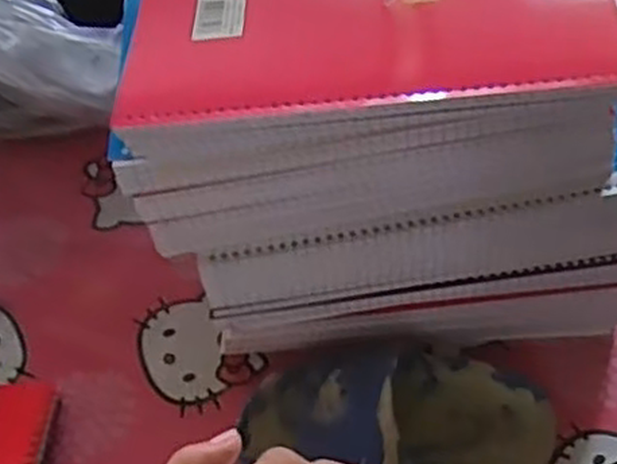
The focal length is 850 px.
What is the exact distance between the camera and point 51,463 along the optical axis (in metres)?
0.523

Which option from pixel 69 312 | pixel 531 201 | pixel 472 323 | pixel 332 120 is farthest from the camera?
pixel 69 312

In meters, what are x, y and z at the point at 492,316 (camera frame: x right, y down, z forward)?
(0.112, 0.051, 0.511)

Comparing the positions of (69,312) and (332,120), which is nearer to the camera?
(332,120)

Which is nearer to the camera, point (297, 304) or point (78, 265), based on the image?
point (297, 304)

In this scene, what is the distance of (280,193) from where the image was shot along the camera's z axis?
17.52 inches

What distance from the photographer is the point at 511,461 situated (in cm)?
46.3

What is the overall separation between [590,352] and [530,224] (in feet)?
0.369

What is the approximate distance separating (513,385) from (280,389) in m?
0.139

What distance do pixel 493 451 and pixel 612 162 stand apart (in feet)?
0.561

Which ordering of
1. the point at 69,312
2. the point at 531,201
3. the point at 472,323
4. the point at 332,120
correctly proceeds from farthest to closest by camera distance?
1. the point at 69,312
2. the point at 472,323
3. the point at 531,201
4. the point at 332,120

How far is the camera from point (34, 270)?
2.030 feet

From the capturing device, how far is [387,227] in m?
0.457

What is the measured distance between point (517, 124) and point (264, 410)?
226mm

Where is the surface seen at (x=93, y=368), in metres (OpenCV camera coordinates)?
(-0.138, 0.088, 0.562)

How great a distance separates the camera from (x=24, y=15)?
2.021 feet

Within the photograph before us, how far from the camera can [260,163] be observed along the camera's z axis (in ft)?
1.414

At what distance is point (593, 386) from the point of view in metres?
0.503

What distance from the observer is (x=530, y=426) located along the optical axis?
1.566 ft

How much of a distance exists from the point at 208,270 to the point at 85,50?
9.00 inches

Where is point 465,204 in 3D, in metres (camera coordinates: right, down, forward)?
(0.084, -0.015, 0.453)
